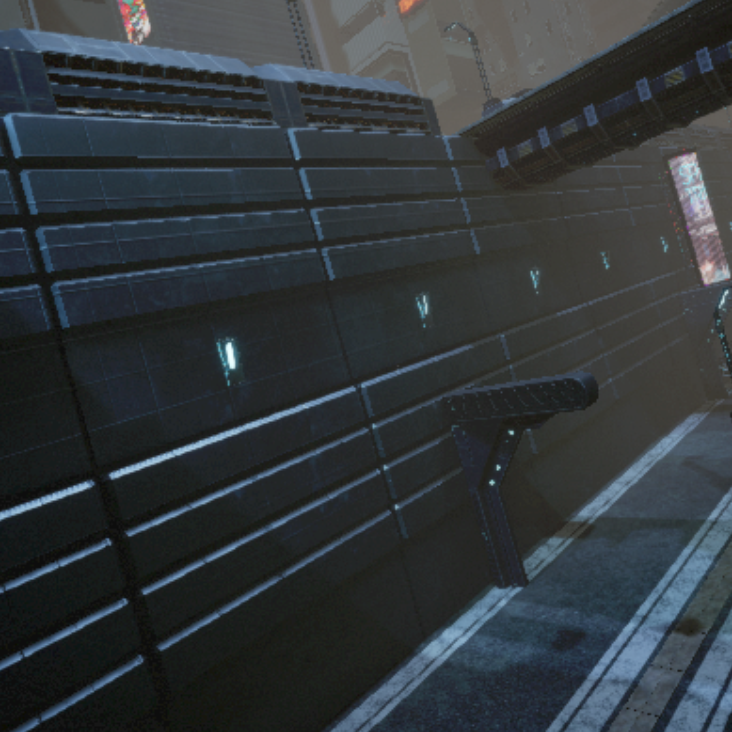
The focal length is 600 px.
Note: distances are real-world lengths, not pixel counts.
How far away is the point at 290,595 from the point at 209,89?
10.4m

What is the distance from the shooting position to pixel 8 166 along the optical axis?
921 centimetres

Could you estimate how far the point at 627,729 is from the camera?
32.5ft

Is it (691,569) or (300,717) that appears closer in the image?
(300,717)

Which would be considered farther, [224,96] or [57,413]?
[224,96]

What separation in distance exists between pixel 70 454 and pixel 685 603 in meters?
12.2

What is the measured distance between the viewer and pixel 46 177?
9210 millimetres

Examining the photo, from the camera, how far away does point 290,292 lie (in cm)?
1273

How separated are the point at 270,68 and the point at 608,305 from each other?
49.4 ft

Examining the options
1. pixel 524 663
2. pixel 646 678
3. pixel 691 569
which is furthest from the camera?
pixel 691 569

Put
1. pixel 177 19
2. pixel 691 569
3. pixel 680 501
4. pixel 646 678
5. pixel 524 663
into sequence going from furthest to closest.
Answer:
1. pixel 177 19
2. pixel 680 501
3. pixel 691 569
4. pixel 524 663
5. pixel 646 678

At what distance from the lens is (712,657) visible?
11170 mm

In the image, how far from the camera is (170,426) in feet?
33.9

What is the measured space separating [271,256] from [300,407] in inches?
124

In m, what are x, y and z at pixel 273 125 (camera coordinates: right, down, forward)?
(-2.17, -5.58, 13.55)

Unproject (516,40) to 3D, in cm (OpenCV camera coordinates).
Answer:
(1538, -3406, 6322)

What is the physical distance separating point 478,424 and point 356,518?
397 centimetres

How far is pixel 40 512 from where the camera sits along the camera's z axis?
846cm

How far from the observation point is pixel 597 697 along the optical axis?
425 inches

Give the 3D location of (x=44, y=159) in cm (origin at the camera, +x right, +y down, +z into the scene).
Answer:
(-527, -339, 926)

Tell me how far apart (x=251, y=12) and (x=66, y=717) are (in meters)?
29.5

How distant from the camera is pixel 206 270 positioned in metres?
11.1

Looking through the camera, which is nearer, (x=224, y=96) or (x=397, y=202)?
(x=224, y=96)
